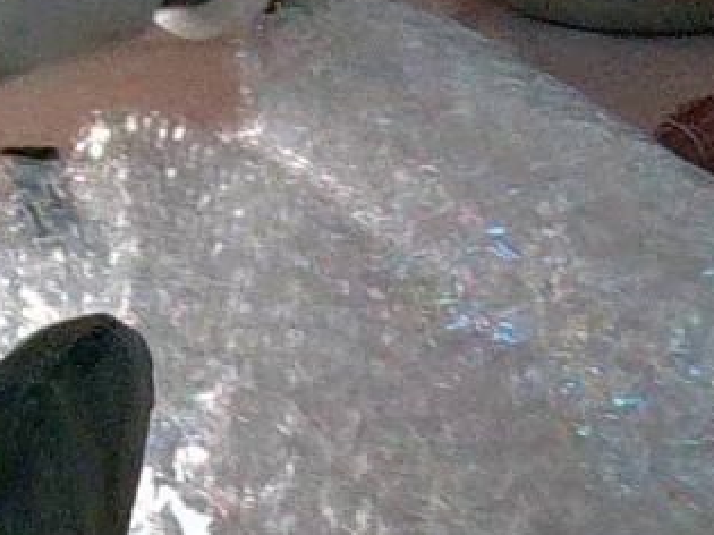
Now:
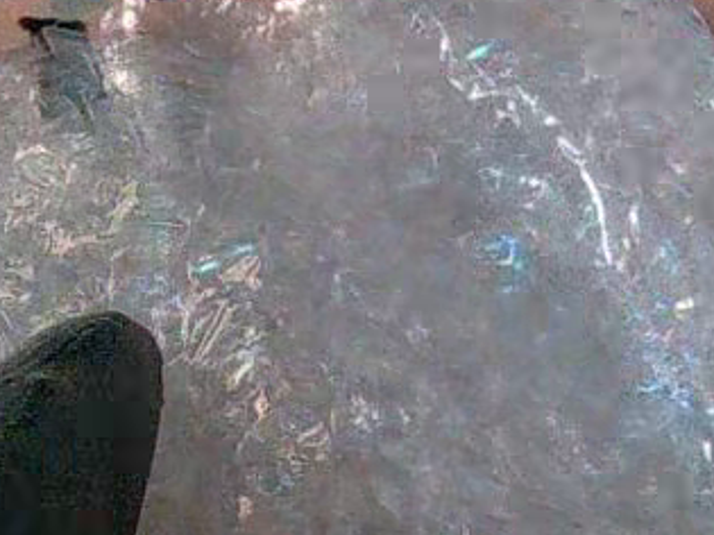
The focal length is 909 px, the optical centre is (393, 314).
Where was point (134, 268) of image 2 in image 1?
hidden
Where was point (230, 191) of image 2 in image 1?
[178, 289]
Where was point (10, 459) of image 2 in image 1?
on the gripper
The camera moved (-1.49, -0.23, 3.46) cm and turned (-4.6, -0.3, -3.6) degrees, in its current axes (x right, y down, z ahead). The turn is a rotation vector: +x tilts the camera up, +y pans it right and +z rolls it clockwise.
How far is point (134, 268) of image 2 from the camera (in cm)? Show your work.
Same point in image 1: hidden, so can't triangulate
Depth by eye ≈ 13.4 cm
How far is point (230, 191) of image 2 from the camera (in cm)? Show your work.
Same point in image 1: (178, 289)
Lens distortion: small
Without the rotation = (178, 289) rotated by (4.6, 0.3, 3.6) degrees = (186, 202)
Disparity in x = 186 − 230 = -44 px
Pixels from centre = 186 − 393 = -207 px
Depth = (focal length × move right − pixels from centre × move ahead) ÷ disparity = (909 × (-1.49) − (-207) × 3.46) ÷ (-44) = (-1354.41 − (-716.22)) ÷ (-44) = -638.19 ÷ (-44) = 14.5 cm
